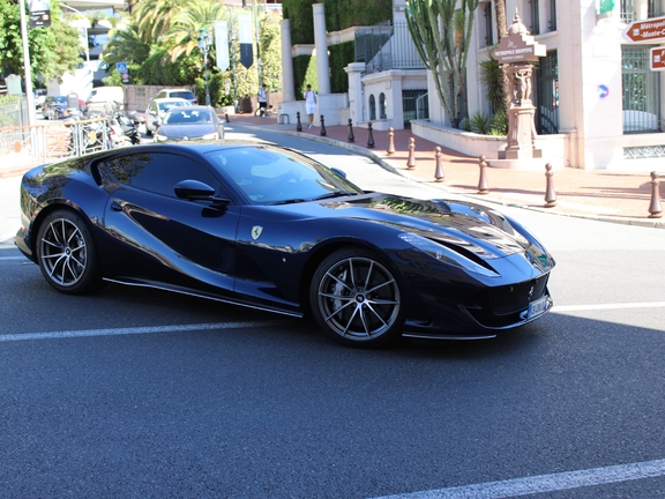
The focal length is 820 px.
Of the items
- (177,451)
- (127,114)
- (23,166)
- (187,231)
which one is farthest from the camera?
(127,114)

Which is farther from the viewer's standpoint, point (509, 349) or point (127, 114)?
point (127, 114)

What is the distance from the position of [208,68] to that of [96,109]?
8.59 meters

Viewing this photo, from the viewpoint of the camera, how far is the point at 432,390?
4.88m

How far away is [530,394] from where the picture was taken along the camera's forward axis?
4.79 metres

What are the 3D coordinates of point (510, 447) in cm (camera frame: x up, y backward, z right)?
(-98, -404, 88)

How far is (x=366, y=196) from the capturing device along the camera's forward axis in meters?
6.82

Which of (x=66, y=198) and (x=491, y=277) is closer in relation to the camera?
(x=491, y=277)

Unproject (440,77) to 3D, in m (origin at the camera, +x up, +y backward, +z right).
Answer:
(6.21, -29.74, 3.91)

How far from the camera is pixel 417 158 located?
24.4m

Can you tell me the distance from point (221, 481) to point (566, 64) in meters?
23.0

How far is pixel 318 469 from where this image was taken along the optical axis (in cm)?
382

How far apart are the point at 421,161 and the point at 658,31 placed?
31.2 feet

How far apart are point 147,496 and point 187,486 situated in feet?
0.59

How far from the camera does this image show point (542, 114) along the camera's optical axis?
87.6 ft

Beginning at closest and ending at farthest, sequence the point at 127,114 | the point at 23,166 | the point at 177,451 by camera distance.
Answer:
1. the point at 177,451
2. the point at 23,166
3. the point at 127,114

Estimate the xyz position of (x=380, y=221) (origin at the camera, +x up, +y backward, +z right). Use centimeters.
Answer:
(20, -575, 34)

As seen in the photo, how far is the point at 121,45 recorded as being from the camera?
252ft

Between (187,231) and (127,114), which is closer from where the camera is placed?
(187,231)

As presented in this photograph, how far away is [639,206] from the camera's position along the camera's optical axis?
617 inches

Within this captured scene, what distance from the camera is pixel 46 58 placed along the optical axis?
41197mm

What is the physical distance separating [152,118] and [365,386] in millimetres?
30878

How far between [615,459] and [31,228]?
17.9 ft
